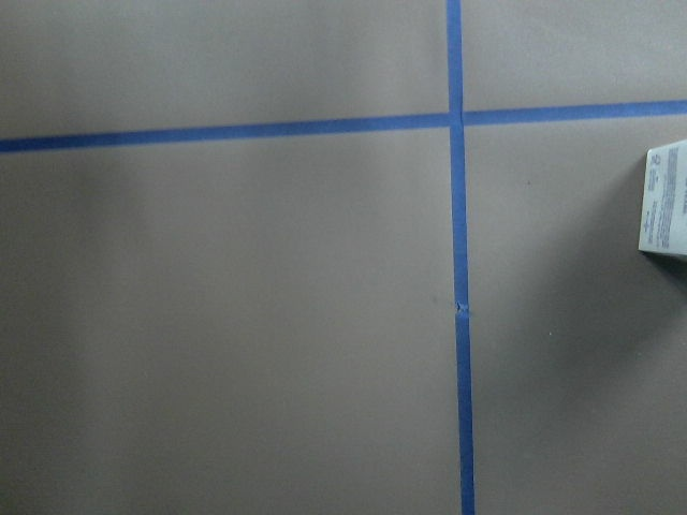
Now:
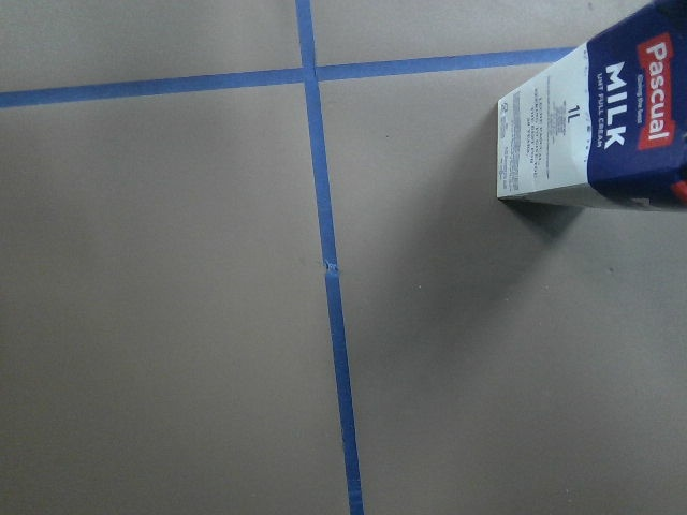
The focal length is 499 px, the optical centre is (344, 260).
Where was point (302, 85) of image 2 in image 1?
[447, 129]
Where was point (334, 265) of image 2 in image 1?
[465, 306]
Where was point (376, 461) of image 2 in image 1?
[491, 500]
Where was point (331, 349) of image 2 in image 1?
[455, 387]
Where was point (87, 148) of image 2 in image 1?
[243, 182]
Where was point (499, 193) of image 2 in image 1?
[642, 246]
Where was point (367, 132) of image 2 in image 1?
[509, 178]
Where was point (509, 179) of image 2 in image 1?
[656, 235]
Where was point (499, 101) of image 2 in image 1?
[649, 152]
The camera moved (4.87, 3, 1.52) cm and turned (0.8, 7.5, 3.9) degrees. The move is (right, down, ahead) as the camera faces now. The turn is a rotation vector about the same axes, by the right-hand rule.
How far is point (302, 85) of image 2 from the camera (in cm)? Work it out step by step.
Same point in image 1: (447, 129)
Lens distortion: small
Corrected for the turn = (447, 129) rotated by (-0.8, -7.5, -3.9) degrees = (371, 134)
Shift in x = 371 - 302 = 69 px
Pixels from centre = 371 - 344 = 27 px
Depth = (focal length * move right - pixels from centre * move ahead) / shift = (499 * 4.87 - 27 * 1.52) / 69 = (2430.13 - 41.04) / 69 = 2389.09 / 69 = 34.6 cm
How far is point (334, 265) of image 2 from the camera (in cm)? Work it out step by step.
Same point in image 1: (465, 306)
Lens distortion: small
Corrected for the turn = (465, 306) rotated by (-0.8, -7.5, -3.9) degrees = (401, 306)
Shift in x = 401 - 334 = 67 px
Pixels from centre = 401 - 344 = 57 px
Depth = (focal length * move right - pixels from centre * move ahead) / shift = (499 * 4.87 - 57 * 1.52) / 67 = (2430.13 - 86.64) / 67 = 2343.49 / 67 = 35.0 cm
